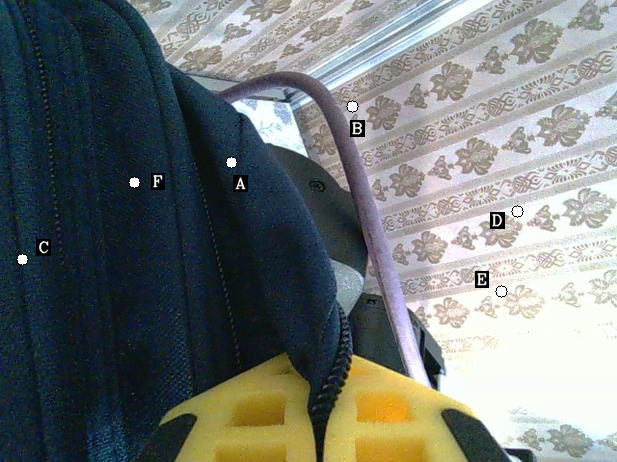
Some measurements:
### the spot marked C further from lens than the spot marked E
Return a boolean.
False

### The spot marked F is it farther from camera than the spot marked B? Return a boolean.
False

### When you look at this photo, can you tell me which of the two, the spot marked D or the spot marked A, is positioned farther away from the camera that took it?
spot marked D

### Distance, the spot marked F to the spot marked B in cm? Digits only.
73.0

